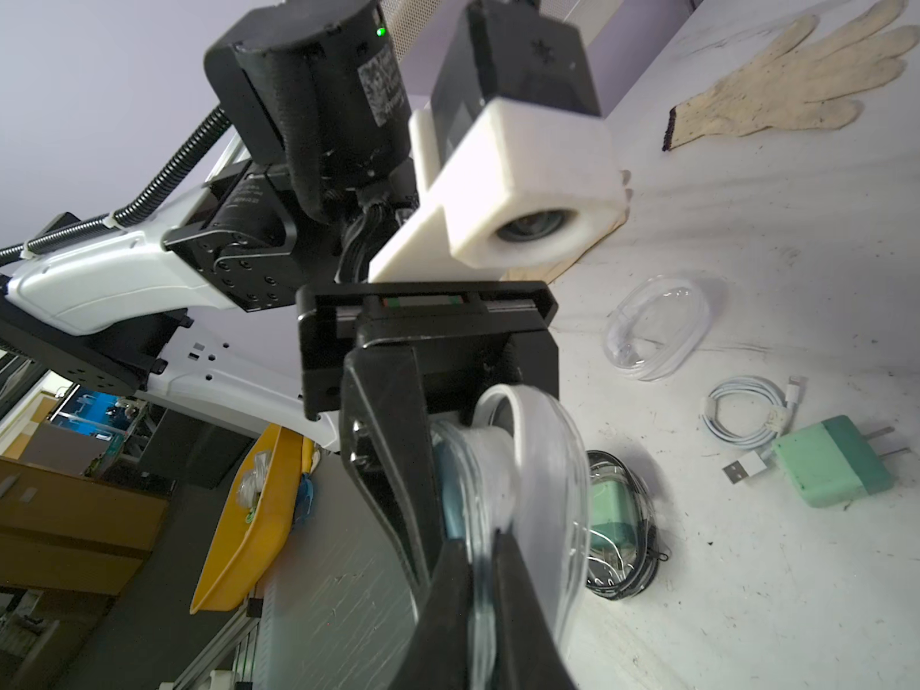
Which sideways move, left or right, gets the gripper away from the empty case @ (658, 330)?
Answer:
Left
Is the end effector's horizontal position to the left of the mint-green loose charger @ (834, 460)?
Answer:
Yes
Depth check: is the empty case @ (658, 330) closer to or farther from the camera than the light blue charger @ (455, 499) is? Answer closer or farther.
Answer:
Farther
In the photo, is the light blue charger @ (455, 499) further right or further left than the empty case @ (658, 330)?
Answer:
Left
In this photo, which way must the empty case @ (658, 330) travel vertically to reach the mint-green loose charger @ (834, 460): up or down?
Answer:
Down
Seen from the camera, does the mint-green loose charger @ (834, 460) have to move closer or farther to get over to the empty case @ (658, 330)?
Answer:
Farther
